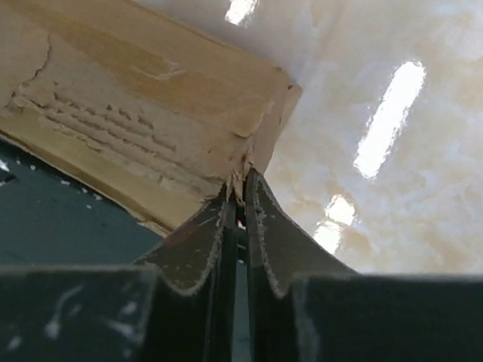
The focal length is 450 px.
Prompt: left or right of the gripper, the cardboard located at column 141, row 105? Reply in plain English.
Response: Relative to my fingers, the cardboard located at column 141, row 105 is on my left.

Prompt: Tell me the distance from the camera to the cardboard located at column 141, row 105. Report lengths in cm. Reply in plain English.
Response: The distance between the lens and the cardboard located at column 141, row 105 is 12.8 cm.

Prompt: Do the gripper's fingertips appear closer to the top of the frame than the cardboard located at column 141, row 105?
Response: No.

